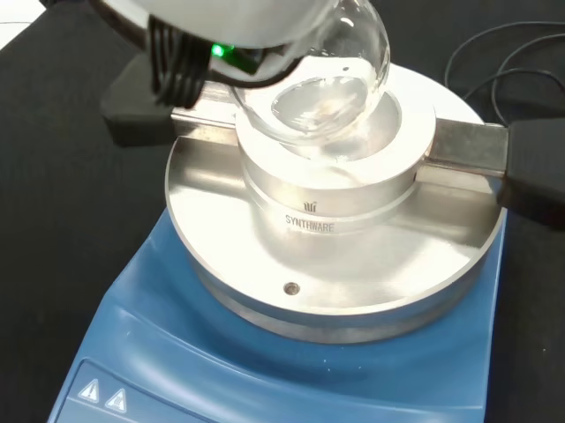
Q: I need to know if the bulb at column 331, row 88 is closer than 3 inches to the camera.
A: No
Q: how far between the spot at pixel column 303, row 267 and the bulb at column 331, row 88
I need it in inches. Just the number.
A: 2.6
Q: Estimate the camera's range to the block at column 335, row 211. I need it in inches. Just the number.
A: 7.8
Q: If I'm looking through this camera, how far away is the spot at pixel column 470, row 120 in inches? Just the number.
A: 9.3
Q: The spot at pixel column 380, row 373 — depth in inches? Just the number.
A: 8.2
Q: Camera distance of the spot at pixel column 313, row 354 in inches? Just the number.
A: 8.4
